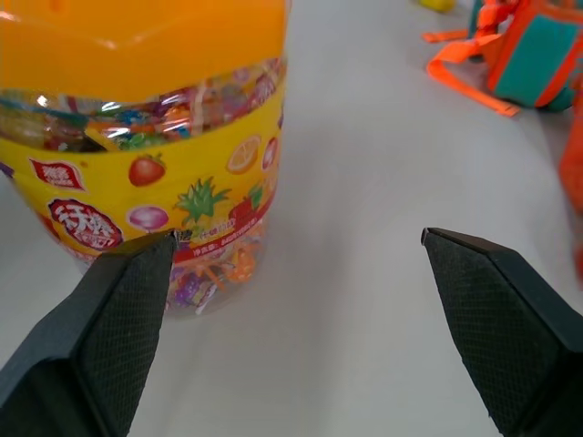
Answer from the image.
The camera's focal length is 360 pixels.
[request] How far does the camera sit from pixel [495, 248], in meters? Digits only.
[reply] 0.077
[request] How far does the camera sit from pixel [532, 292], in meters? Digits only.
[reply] 0.065
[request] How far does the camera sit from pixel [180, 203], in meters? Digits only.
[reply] 0.141
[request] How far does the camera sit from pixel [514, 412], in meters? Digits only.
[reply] 0.065
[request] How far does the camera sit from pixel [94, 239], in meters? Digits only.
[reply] 0.146
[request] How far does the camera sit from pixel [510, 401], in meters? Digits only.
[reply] 0.066
